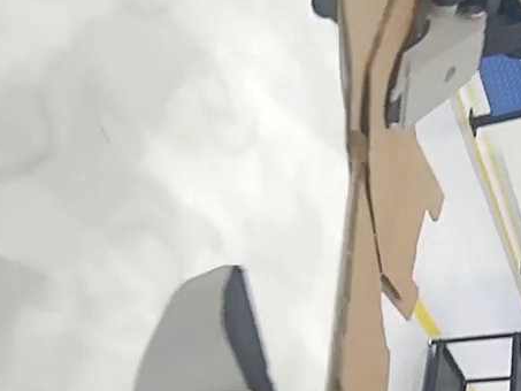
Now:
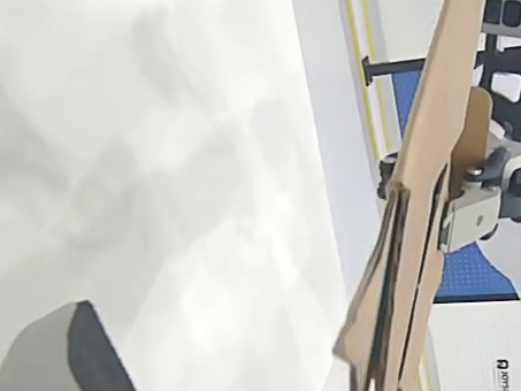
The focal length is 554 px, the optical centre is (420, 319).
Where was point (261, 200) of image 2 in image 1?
[244, 48]
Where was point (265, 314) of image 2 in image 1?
[280, 178]
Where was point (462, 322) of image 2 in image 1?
out of view
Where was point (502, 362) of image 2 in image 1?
out of view
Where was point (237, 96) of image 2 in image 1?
out of view
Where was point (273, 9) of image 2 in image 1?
out of view
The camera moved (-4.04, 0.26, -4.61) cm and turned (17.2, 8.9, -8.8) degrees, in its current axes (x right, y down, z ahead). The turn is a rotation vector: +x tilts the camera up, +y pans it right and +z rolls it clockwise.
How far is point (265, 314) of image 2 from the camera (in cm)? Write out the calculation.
Match in image 1: (280, 178)
Lens distortion: small
Without the rotation = (280, 178) rotated by (-17.2, -8.9, 8.8) degrees = (202, 318)
Shift in x = 202 − 265 = -63 px
Pixels from centre = 202 − 420 = -218 px
Depth = (focal length × move right − pixels from centre × move ahead) ÷ shift = (554 × (-4.04) − (-218) × (-4.61)) ÷ (-63) = (-2238.16 − 1004.98) ÷ (-63) = -3243.14 ÷ (-63) = 51.5 cm
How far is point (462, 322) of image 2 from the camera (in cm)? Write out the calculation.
Match in image 1: out of view, so can't triangulate
Depth by eye ≈ 387.9 cm
